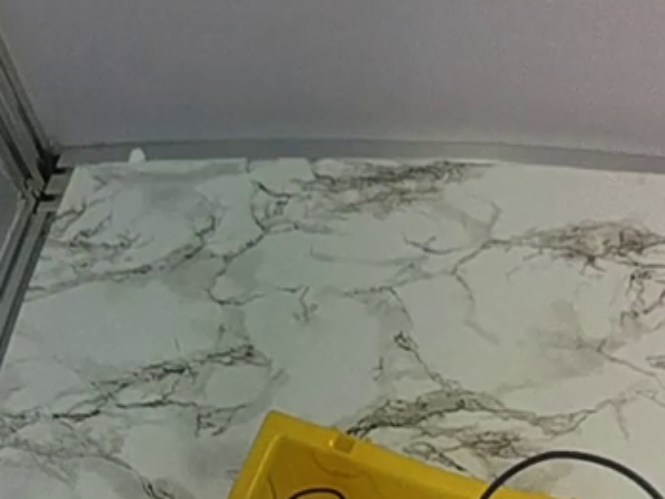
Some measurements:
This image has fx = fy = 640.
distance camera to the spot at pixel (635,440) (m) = 0.31
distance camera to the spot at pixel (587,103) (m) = 0.43
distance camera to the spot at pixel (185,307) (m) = 0.39
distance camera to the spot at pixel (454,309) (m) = 0.37
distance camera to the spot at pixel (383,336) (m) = 0.36
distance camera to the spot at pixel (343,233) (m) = 0.41
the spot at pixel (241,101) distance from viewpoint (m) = 0.46
